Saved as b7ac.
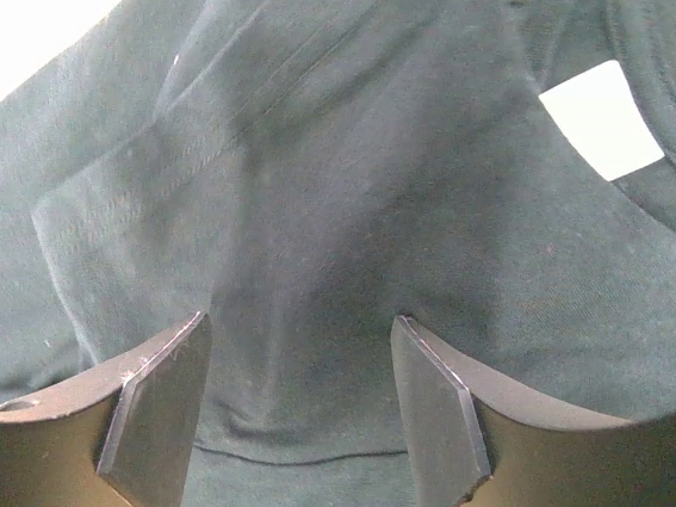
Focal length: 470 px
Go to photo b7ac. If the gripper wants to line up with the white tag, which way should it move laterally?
Right.
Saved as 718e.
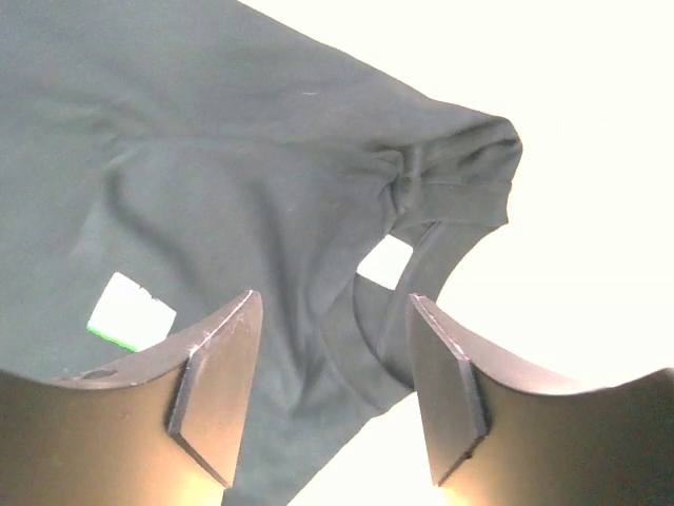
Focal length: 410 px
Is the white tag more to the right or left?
Left.
